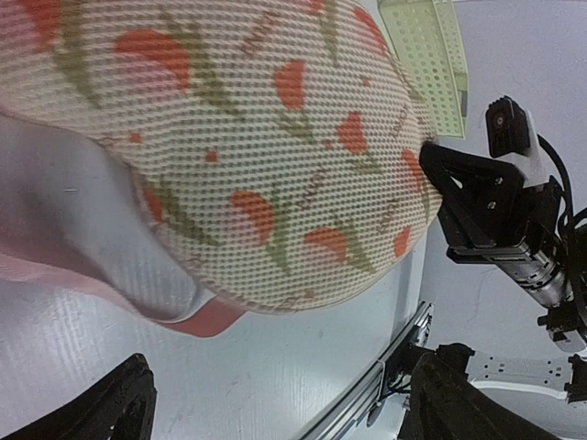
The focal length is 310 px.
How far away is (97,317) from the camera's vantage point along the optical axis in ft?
0.43

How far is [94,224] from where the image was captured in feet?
0.42

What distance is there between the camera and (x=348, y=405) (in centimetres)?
38.0

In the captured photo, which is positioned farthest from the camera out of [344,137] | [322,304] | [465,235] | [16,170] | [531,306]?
[531,306]

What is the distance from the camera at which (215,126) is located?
0.12 m

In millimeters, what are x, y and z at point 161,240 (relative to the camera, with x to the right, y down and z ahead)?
(-53, 11, 127)

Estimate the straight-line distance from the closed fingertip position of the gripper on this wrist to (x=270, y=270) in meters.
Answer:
0.06

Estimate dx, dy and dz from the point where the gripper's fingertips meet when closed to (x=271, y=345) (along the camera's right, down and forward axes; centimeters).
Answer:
(-1.1, 5.6, 15.3)

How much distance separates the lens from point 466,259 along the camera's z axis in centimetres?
22.0

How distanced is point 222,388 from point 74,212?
0.533 feet

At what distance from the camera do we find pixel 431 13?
32.2 centimetres

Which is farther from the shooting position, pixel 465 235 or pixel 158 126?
pixel 465 235

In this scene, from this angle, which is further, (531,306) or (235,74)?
(531,306)

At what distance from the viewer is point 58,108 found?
8.6 centimetres

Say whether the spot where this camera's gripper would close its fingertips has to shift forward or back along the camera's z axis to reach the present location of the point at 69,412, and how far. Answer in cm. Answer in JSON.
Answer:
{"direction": "back", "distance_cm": 4.1}

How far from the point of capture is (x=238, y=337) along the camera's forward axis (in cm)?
21.4

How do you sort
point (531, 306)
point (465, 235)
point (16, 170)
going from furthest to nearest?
point (531, 306) → point (465, 235) → point (16, 170)

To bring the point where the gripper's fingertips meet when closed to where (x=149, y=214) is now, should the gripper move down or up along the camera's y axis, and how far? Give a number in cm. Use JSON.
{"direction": "up", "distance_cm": 5.3}

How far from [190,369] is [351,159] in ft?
0.53

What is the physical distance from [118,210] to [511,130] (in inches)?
11.29

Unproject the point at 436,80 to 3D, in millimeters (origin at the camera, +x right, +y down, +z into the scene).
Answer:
(233, -210, 418)

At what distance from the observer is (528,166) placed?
0.634 ft

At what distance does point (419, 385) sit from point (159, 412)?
0.527 ft

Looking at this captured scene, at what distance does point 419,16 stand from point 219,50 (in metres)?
0.37

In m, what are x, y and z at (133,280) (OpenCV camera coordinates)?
(-0.079, 0.034, 0.147)

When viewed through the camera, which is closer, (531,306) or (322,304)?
(322,304)

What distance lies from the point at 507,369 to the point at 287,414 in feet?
1.25
